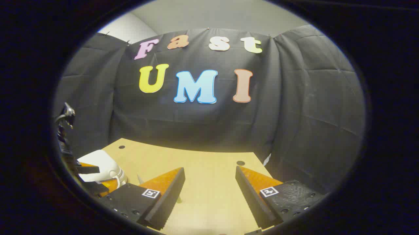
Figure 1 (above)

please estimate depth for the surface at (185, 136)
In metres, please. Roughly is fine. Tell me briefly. Estimated at 0.85 m.
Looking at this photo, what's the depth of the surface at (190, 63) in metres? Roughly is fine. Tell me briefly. Looks like 0.79 m.
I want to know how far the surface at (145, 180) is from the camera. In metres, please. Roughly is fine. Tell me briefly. Somewhere near 0.34 m.
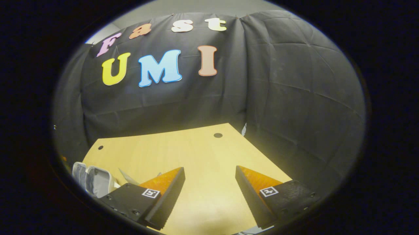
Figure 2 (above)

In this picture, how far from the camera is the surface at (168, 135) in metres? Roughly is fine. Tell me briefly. Depth: 0.59 m.
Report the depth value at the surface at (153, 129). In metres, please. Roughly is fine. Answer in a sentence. It's roughly 0.77 m from the lens.
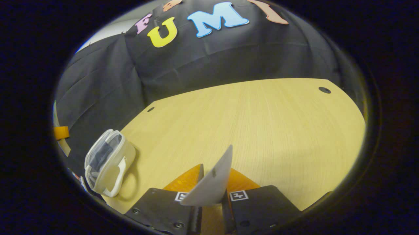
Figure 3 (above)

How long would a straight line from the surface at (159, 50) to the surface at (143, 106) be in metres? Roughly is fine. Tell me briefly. About 0.75 m.
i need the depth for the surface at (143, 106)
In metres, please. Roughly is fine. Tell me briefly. About 1.05 m from the camera.
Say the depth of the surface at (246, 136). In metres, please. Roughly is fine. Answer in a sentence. It's 0.20 m away.
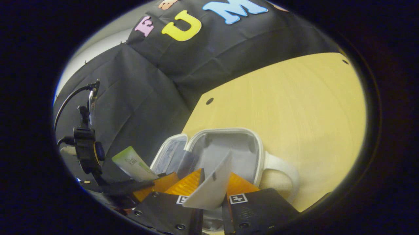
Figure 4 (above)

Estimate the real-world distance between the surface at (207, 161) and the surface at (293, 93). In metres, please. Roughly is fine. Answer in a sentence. I'd say 0.35 m.
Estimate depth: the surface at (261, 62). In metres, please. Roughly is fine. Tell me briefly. About 0.51 m from the camera.
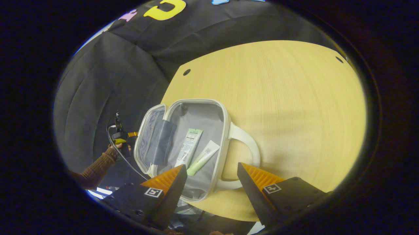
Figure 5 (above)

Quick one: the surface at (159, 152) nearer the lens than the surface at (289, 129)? No.
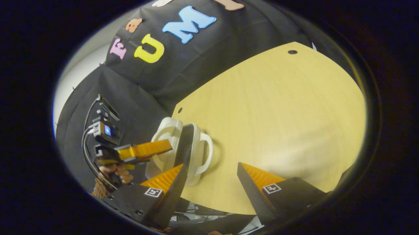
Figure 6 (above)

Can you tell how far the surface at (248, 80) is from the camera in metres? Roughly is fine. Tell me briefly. Depth: 0.41 m.
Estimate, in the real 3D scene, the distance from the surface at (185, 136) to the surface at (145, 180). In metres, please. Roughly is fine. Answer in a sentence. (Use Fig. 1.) I get 0.55 m.
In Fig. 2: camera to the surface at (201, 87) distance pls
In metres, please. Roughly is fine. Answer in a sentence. I'd say 0.77 m.
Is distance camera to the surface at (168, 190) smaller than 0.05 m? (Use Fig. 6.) No.
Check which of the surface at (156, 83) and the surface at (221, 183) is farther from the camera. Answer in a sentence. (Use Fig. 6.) I think the surface at (156, 83).
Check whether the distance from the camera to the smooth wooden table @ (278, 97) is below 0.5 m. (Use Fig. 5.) Yes.
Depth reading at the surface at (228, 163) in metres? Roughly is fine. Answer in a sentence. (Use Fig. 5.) It's about 0.23 m away.
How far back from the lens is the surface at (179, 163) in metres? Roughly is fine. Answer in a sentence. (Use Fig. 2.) I'd say 0.41 m.
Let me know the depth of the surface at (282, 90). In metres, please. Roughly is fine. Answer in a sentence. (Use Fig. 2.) The depth is 0.50 m.
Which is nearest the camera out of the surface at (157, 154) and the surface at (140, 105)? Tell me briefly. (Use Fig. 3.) The surface at (157, 154), it seems.
